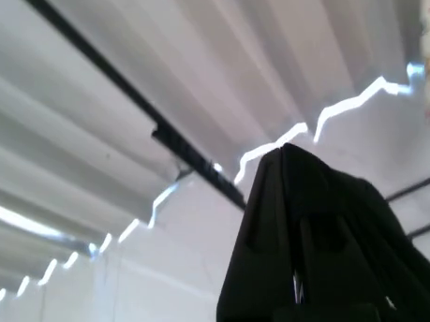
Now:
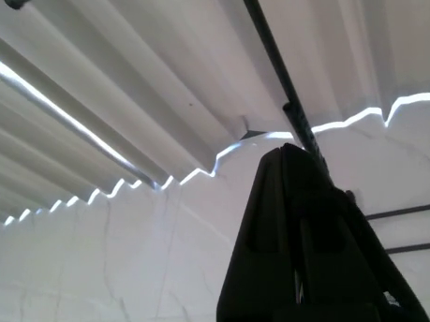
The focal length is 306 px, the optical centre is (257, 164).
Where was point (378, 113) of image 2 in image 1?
[305, 128]
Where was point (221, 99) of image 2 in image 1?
[142, 144]
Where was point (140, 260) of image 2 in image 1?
out of view
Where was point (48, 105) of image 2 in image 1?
out of view
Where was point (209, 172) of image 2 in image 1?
[147, 224]
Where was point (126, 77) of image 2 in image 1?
[22, 141]
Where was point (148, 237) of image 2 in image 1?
[89, 312]
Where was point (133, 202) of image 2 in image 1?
[70, 276]
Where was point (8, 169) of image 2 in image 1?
out of view
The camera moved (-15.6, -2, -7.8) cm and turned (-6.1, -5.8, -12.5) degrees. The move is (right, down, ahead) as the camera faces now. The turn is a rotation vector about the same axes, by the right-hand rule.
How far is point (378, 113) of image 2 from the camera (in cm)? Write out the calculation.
Match in image 1: (305, 128)
Lens distortion: small
With the camera's turn undone = (305, 128) rotated by (6.1, 5.8, 12.5) degrees = (349, 109)
Shift in x = 349 - 378 = -29 px
Pixels from centre = 349 - 257 = 92 px
Depth = (focal length * move right - pixels from centre * move ahead) / shift = (306 * (-15.6) - 92 * (-7.8)) / (-29) = (-4773.6 - (-717.6)) / (-29) = -4056 / (-29) = 139.9 cm
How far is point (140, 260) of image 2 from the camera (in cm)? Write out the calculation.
Match in image 1: out of view, so can't triangulate
Depth by eye ~ 145.1 cm
